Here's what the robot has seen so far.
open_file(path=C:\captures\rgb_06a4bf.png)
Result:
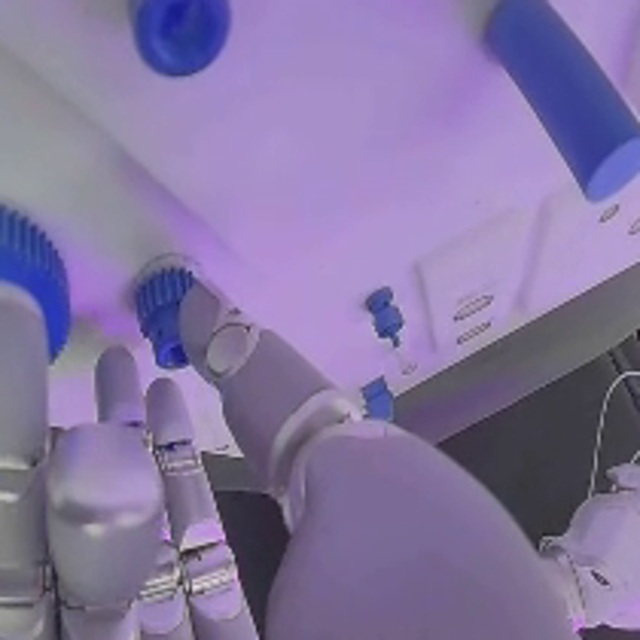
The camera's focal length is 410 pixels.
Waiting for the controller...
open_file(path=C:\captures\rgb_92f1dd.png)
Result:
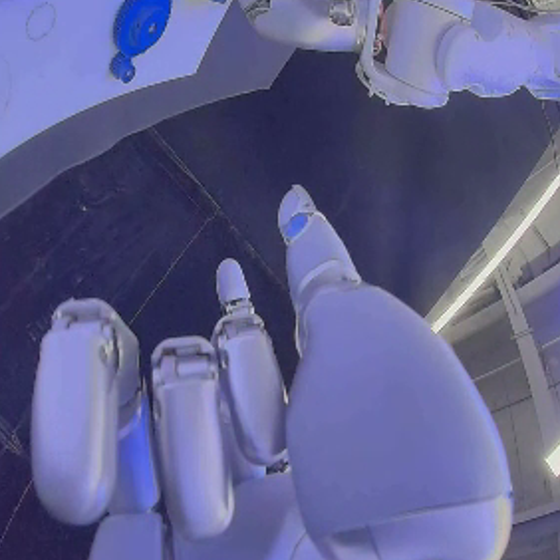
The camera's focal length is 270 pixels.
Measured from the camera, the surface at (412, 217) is 43.0 inches away.
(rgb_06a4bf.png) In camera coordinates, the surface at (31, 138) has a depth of 2.8 inches.
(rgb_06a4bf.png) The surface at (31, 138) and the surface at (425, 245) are 5.7 inches apart.
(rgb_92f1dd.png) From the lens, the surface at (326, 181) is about 40.1 inches away.
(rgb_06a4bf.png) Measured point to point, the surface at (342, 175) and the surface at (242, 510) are 34.7 inches apart.
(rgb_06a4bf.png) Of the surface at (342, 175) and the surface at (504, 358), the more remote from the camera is the surface at (504, 358).
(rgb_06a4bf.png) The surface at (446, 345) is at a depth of 10.4 inches.
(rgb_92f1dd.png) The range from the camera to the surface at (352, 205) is 41.9 inches.
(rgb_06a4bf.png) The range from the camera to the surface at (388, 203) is 5.0 inches.
